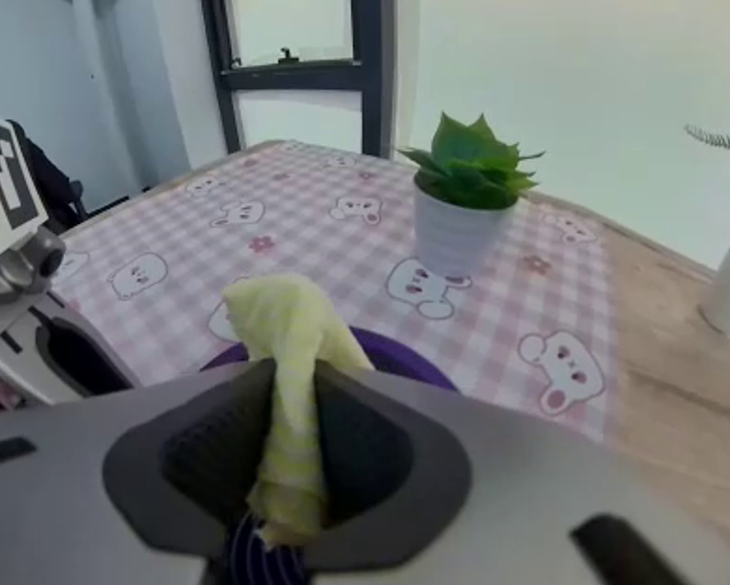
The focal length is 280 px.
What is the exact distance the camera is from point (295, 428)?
0.357ft

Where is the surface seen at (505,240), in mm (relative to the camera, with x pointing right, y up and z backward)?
(194, 64, -382)

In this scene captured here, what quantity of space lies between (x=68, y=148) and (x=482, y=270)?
221.3cm

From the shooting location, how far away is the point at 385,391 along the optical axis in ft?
0.299

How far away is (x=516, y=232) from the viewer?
39.5 cm

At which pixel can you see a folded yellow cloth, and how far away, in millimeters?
(286, 346), 108 millimeters

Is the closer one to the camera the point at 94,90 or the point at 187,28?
the point at 187,28

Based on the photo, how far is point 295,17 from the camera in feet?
2.462

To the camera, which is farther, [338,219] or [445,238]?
[338,219]

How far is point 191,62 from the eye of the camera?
2.871 feet

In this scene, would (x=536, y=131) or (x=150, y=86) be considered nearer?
(x=536, y=131)

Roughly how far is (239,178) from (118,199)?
1786 mm

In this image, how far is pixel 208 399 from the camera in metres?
0.073

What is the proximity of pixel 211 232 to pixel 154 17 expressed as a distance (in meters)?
1.315

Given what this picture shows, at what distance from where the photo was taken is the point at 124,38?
79.8 cm

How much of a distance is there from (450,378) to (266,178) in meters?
0.469

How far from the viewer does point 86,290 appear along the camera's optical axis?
0.261m

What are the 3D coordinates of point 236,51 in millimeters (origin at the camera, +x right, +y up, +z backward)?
(-587, 1174, -959)
